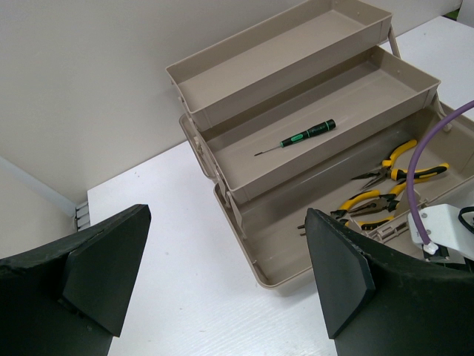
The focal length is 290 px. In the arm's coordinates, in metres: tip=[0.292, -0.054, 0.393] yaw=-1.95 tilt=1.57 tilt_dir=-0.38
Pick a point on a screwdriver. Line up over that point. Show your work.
Screwdriver: at (328, 125)
Going straight down, the gripper lands at: (294, 346)
Gap right in the image: about 0.105 m
Gap up in the image: about 0.300 m
Image right, in the arm's axes = (cos(yaw), sin(yaw)) = (cos(-1.95), sin(-1.95)) = (-0.370, -0.929)
Image up, in the arm's axes = (-sin(yaw), cos(yaw)) = (0.929, -0.370)
Move = gap right * image right + gap up * image up = 0.105 * (-0.370, -0.929) + 0.300 * (0.929, -0.370) = (0.240, -0.209) m
Target = tip + move = (0.292, -0.054) + (0.240, -0.209) = (0.532, -0.263) m
Length of the move = sqrt(0.240^2 + (-0.209)^2) = 0.318 m
Lined up before moving (within 0.02 m)? 0.318 >= 0.02, so no
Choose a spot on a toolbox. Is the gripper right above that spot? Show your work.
Toolbox: at (308, 67)
Going straight down, the gripper lands at: (294, 346)
Gap right in the image: about 0.085 m
Gap up in the image: about 0.367 m
Image right, in the arm's axes = (cos(yaw), sin(yaw)) = (cos(-1.95), sin(-1.95)) = (-0.370, -0.929)
Image up, in the arm's axes = (-sin(yaw), cos(yaw)) = (0.929, -0.370)
Move = gap right * image right + gap up * image up = 0.085 * (-0.370, -0.929) + 0.367 * (0.929, -0.370) = (0.309, -0.215) m
Target = tip + move = (0.292, -0.054) + (0.309, -0.215) = (0.601, -0.269) m
Length of the move = sqrt(0.309^2 + (-0.215)^2) = 0.376 m
Lined up (within 0.02 m)? 0.376 >= 0.02, so no
